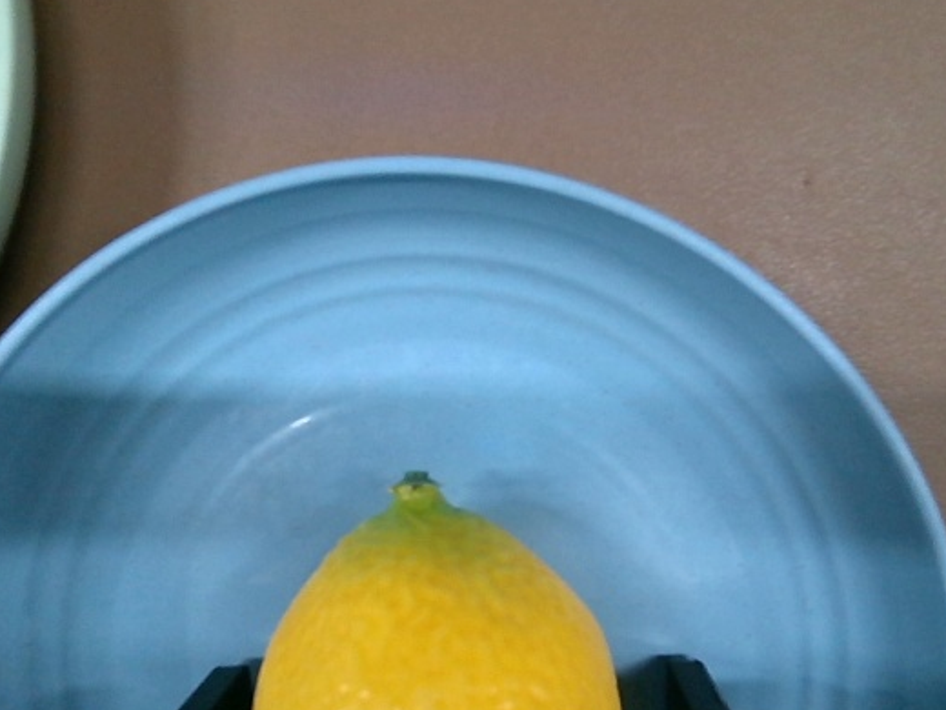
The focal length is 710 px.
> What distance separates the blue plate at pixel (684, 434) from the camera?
13.3 centimetres.
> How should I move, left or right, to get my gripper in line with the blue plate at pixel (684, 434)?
Right.
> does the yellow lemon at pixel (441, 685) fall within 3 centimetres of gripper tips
No.
